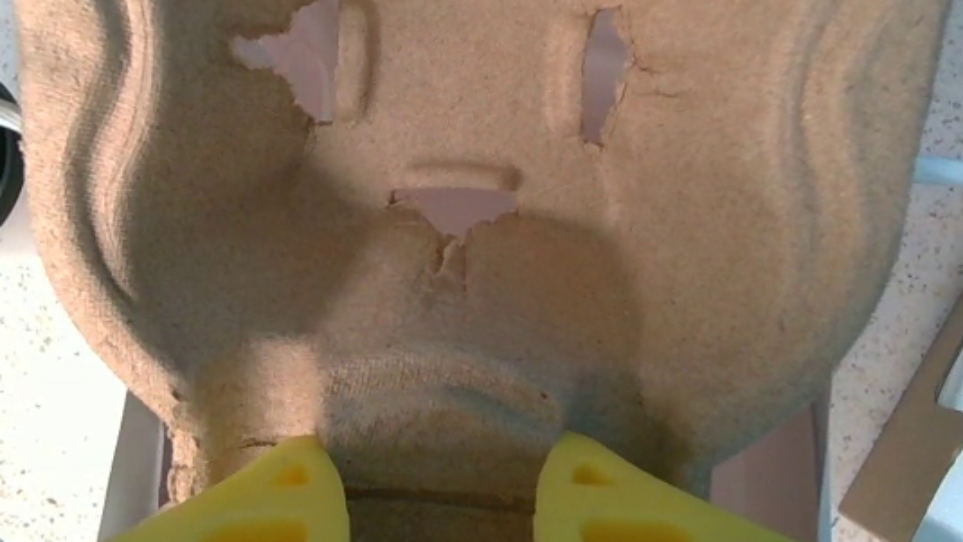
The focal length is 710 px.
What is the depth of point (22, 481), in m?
0.377
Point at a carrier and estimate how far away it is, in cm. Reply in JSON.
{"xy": [467, 87], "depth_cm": 11.8}
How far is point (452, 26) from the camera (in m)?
0.115
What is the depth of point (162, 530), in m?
0.069
